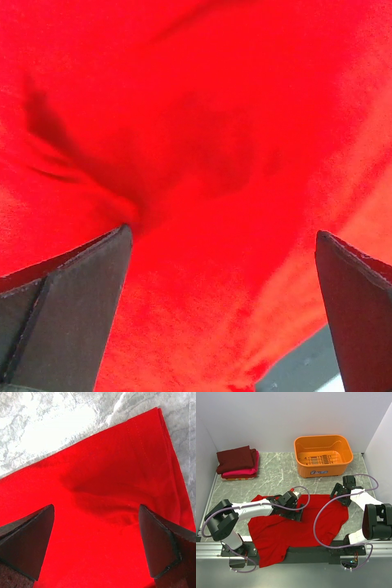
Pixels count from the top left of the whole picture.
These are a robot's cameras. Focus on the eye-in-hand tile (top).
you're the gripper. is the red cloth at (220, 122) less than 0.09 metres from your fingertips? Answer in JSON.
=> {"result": true}
